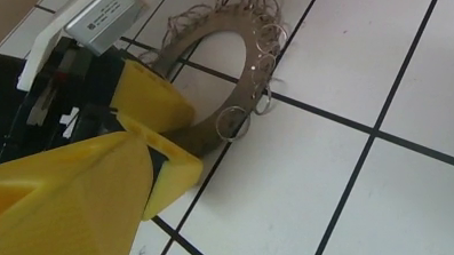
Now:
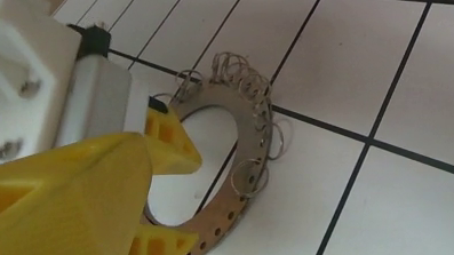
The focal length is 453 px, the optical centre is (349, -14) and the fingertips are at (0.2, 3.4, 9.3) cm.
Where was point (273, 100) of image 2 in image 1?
[273, 87]
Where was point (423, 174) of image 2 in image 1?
[431, 168]
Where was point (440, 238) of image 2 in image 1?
[448, 235]
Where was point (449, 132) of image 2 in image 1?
out of view
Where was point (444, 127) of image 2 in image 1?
[453, 120]
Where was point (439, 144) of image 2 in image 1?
[448, 138]
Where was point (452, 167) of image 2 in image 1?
out of view
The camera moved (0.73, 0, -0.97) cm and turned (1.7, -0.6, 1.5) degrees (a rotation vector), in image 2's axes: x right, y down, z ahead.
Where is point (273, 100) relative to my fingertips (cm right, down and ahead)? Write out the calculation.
Match in image 1: (273, 87)
Lens distortion: small
With the camera's turn undone = (273, 87) rotated by (-1.7, 0.6, -1.5) degrees = (280, 103)
Disparity in x = 280 - 273 = 7 px, too small to triangulate
Estimated depth ≈ 31.8 cm
Right of the camera = (x - centre x) * depth / focal length = (273 - 349) * 31.8 / 453 = -5.3 cm
Down from the camera = (y - centre y) * depth / focal length = (100 - (-14)) * 31.8 / 453 = 8.0 cm
Offset = (right, down, depth) - fingertips = (-5.3, 8.0, 31.8) - (0.2, 3.4, 9.3) = (-5.5, 4.6, 22.5) cm
Would closing now pinch that exact spot? no
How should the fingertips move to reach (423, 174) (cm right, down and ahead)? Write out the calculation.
Match in image 1: (431, 168)
Lens distortion: small
With the camera's turn undone = (431, 168) rotated by (-1.7, 0.6, -1.5) degrees = (442, 182)
Disparity in x = 442 - 423 = 19 px
Pixels from centre = 442 - 349 = 93 px
Depth = (focal length * move right - pixels from centre * move ahead) / disparity = (453 * 0.73 - 93 * (-0.97)) / 19 = (330.69 - (-90.21)) / 19 = 420.9 / 19 = 22.2 cm
Right of the camera = (x - centre x) * depth / focal length = (423 - 349) * 22.2 / 453 = 3.6 cm
Down from the camera = (y - centre y) * depth / focal length = (174 - (-14)) * 22.2 / 453 = 9.2 cm
Offset = (right, down, depth) - fingertips = (3.6, 9.2, 22.2) - (0.2, 3.4, 9.3) = (3.4, 5.8, 12.9) cm
Would closing now pinch that exact spot? no
